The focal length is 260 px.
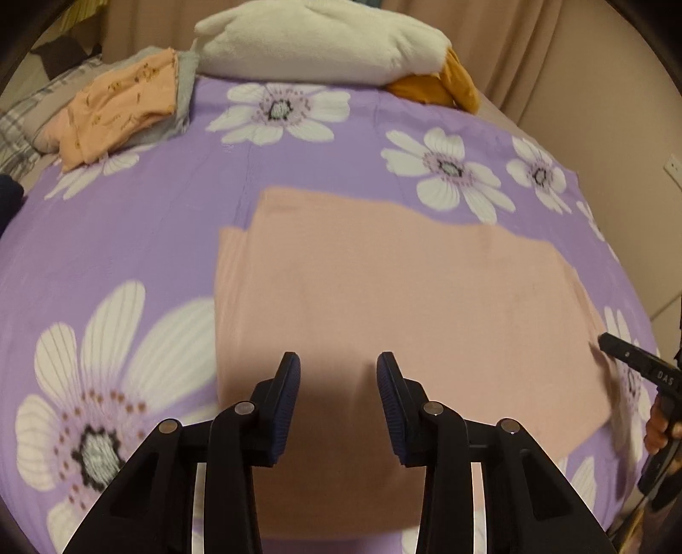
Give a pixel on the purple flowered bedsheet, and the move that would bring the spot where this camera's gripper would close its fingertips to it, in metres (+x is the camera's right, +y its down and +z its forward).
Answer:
(128,221), offset (-0.218, -0.108, 0.068)

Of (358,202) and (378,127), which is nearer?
(358,202)

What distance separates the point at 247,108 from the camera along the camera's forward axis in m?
0.365

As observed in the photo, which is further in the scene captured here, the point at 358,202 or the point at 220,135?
the point at 220,135

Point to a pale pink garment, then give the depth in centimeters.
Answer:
(383, 289), 19.5 centimeters

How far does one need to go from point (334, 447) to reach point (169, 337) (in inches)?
4.94

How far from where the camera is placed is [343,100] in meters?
0.375

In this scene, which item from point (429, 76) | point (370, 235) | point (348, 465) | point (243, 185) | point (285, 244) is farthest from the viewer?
point (429, 76)

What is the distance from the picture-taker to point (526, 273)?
0.242 m

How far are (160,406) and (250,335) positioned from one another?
7.6 cm

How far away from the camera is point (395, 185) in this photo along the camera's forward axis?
0.300 meters

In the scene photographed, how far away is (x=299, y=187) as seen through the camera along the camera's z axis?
0.261 m

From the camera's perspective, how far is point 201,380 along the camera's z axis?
13.7 centimetres

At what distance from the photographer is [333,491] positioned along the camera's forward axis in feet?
0.366

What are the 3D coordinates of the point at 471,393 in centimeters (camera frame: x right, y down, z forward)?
(9.0, 6.9, 15.5)

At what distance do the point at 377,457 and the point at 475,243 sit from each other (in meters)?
0.218

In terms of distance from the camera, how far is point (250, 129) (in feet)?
1.111

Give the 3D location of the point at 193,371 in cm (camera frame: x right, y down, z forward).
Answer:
(-9.0, 4.8, 13.9)

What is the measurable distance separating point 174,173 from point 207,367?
0.256 meters
